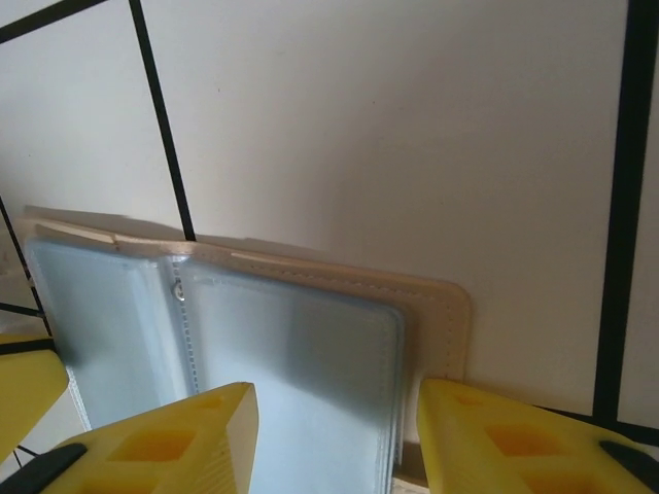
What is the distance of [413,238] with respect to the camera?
8.3cm

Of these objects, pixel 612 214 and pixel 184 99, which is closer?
pixel 612 214

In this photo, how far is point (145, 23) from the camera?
0.096 metres

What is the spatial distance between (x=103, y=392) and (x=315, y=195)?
0.400 feet

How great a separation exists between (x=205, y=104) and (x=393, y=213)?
5.2 cm

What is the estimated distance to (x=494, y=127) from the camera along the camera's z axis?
0.228ft

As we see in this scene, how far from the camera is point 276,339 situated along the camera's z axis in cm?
10.6

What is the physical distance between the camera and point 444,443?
74 millimetres

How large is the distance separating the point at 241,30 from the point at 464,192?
0.058m

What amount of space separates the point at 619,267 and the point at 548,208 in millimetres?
15

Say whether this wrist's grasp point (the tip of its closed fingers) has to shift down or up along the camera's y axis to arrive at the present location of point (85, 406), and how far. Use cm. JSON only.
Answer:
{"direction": "down", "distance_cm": 3.1}

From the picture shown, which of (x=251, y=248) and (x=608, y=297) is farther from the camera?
(x=251, y=248)

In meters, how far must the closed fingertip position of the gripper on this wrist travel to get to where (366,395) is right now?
0.008

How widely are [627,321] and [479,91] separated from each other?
0.047 m

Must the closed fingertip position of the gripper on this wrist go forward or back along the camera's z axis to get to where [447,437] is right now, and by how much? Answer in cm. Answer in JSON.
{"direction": "back", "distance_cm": 2.1}

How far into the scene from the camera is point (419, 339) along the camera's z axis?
3.50 inches

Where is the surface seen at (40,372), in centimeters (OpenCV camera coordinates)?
(-10.7, 4.5, 14.9)

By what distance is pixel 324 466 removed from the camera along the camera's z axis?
4.47 inches

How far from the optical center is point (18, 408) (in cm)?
13.4

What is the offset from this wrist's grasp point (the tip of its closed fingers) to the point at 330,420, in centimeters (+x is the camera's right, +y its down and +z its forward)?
(-0.2, 1.0, 1.3)

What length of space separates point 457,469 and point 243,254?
68 millimetres

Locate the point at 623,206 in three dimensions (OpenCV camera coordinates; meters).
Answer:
(0.047, -0.007, 0.065)

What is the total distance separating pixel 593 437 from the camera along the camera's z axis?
0.063 meters

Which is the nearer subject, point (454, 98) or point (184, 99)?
point (454, 98)

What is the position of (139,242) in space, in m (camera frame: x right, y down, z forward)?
(-0.058, -0.003, 0.123)
